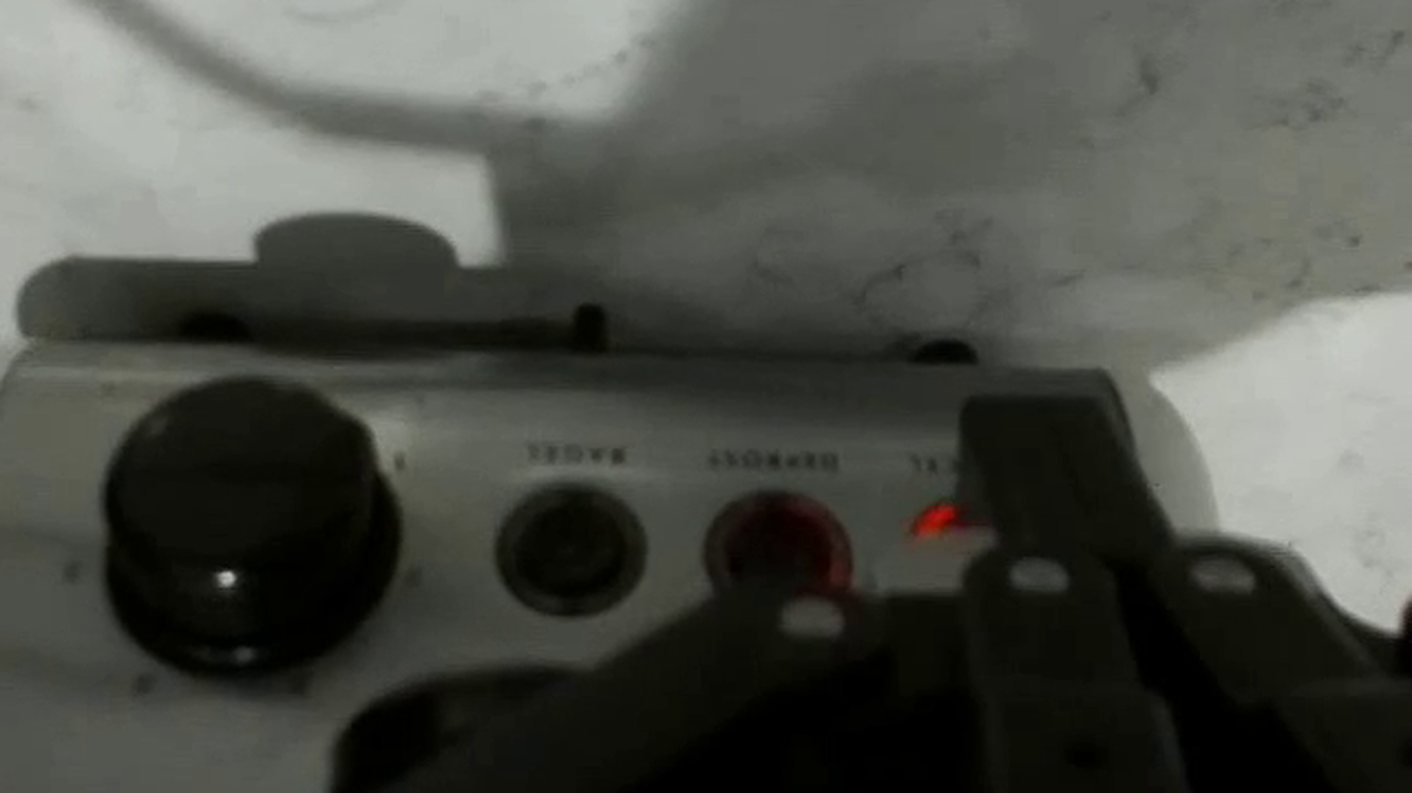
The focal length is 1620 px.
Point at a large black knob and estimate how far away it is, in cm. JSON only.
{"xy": [246, 498], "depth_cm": 17.1}
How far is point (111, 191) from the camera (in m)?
0.192
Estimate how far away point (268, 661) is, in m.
0.174
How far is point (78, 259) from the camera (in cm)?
20.2
